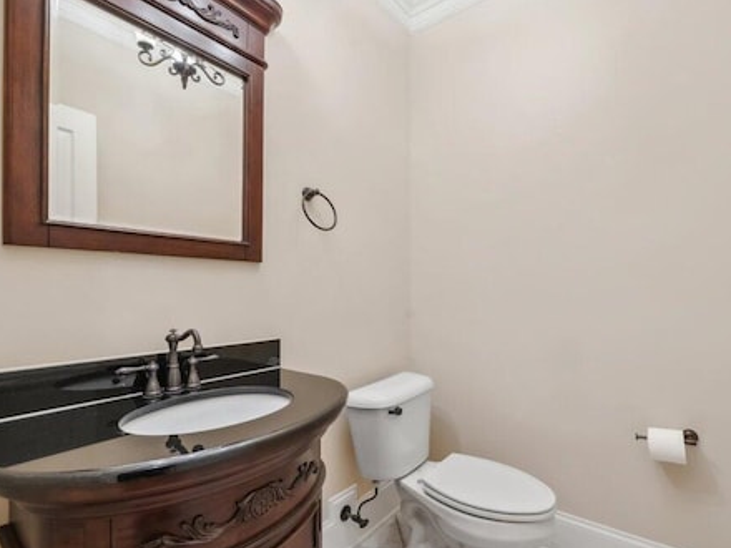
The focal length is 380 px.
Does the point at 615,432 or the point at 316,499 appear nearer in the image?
the point at 316,499

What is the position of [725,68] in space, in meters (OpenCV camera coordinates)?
(1.22, -0.69, 1.27)

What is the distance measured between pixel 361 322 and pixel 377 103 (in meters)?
1.05

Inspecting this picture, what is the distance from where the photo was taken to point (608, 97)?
1.50 m

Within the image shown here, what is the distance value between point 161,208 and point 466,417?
60.6 inches

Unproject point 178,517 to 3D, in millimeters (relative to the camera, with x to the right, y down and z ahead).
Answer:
(-292, 387, 603)

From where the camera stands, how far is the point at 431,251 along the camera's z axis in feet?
6.46

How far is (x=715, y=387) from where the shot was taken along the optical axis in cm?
123

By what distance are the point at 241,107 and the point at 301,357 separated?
88cm

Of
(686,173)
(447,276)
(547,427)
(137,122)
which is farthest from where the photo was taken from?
(447,276)

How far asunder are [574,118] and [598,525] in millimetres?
1663

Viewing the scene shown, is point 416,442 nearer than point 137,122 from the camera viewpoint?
No

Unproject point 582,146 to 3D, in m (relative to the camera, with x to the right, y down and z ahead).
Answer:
(0.89, -0.51, 1.55)

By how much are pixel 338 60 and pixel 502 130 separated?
2.57 feet

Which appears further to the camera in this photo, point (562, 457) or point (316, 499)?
point (562, 457)

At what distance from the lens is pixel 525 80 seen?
1.71 m

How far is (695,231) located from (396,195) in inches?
48.6

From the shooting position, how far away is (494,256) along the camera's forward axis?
176 cm

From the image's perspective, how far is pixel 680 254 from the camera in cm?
132

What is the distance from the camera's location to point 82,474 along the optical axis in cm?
54

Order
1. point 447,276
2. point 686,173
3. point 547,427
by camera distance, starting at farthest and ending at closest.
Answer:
point 447,276, point 547,427, point 686,173

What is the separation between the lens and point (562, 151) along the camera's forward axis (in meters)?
1.60

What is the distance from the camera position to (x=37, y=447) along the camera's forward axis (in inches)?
25.9
